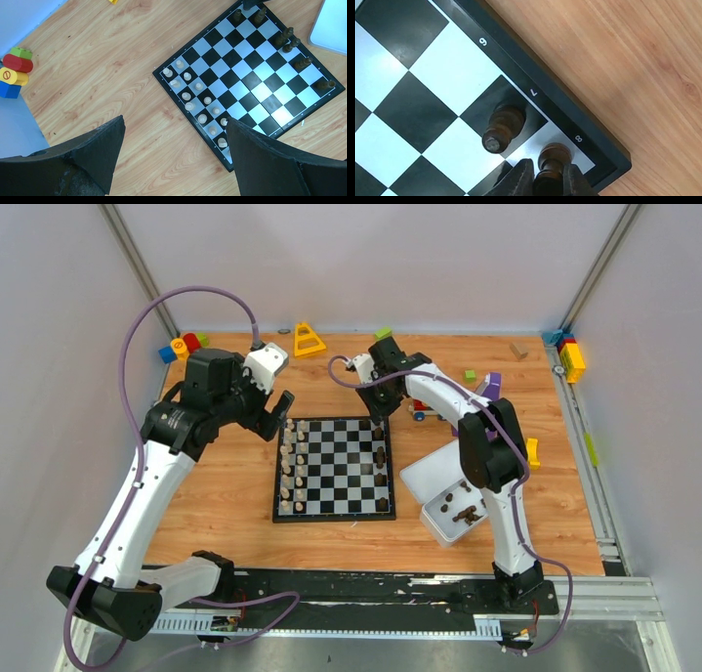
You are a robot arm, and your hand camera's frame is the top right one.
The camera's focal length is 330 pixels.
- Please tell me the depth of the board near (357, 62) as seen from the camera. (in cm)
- Maybe 16.5cm.
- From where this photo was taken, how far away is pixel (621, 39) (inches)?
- It's roughly 6.1in from the lens.
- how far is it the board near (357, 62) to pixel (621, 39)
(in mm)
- Approximately 126mm.
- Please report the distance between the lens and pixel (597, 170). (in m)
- 0.161m from the camera.
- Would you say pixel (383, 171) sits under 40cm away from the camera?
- yes
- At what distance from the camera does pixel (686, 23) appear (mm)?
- 148mm, roughly.
